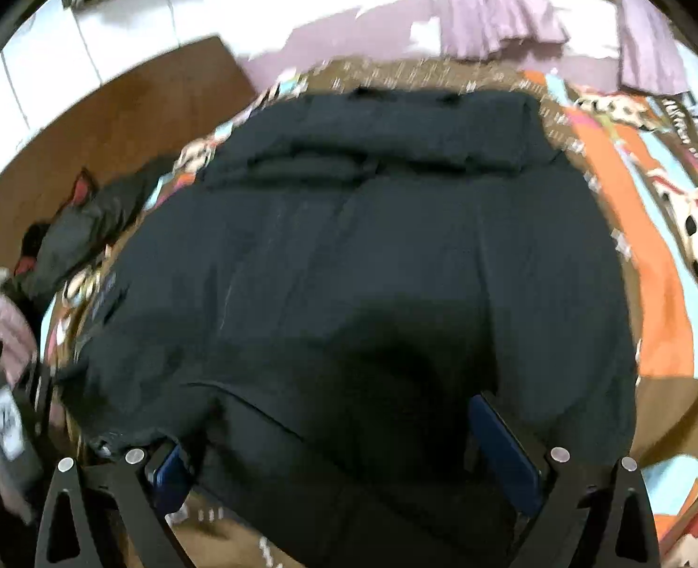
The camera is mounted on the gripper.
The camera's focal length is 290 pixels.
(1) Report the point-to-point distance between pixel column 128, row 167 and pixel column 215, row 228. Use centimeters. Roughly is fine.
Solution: 92
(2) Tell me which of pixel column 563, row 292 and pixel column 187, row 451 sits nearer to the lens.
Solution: pixel column 187, row 451
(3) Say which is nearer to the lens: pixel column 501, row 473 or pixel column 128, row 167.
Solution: pixel column 501, row 473
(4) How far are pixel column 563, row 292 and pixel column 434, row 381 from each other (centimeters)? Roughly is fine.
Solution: 9
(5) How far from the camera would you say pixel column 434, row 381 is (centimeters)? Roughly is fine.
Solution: 13
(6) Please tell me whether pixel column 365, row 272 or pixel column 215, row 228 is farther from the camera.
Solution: pixel column 215, row 228
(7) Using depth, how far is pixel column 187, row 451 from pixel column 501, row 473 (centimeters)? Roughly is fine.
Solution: 10
